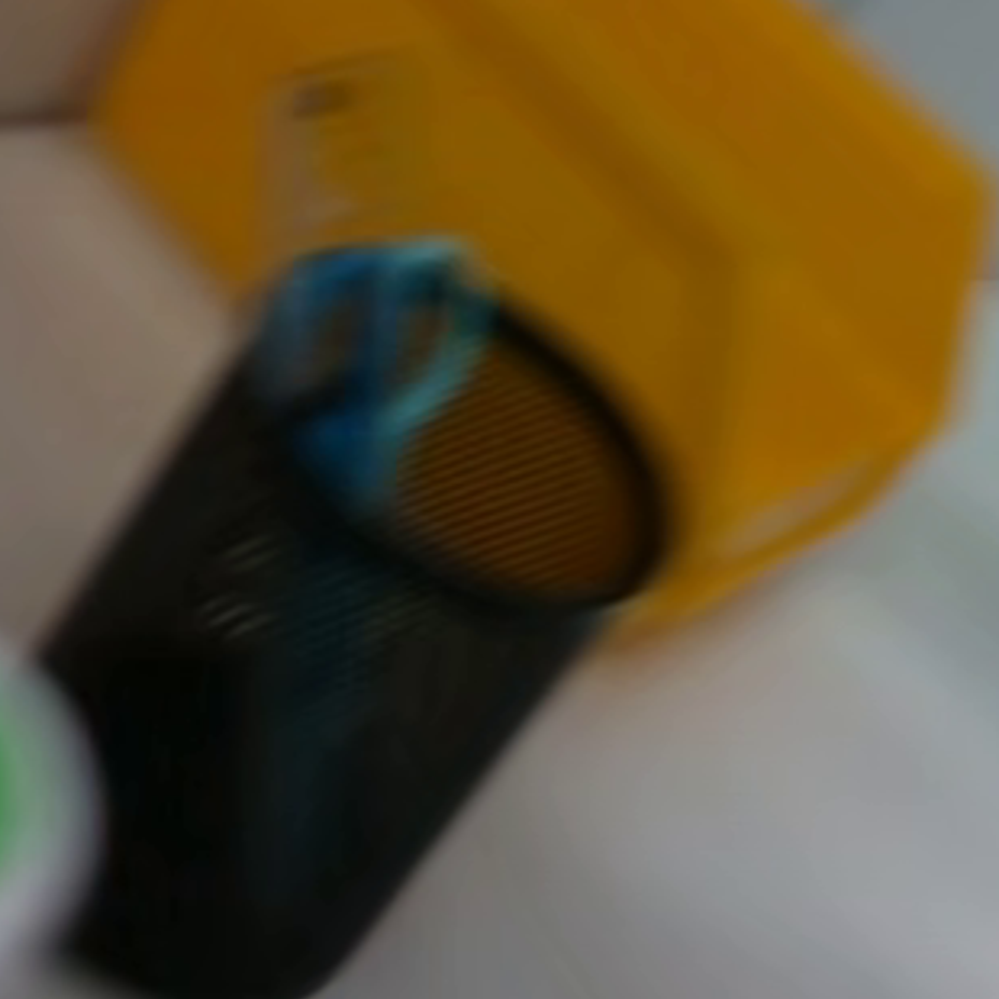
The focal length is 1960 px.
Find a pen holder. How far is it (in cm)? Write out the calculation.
Location: (317, 713)
Endpoints: (74, 931), (546, 338)
Size in the image = √((546 − 74)² + (931 − 338)²) = 758 px
Physical size ≈ 12.6 cm
Distance from the camera = focal length × physical size / size in the image = 1960 × 12.6 / 758 = 32.6 cm
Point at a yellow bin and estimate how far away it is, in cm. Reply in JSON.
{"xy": [575, 162], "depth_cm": 43.5}
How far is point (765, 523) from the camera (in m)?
0.456
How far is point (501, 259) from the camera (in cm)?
45.0
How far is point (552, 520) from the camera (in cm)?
35.7
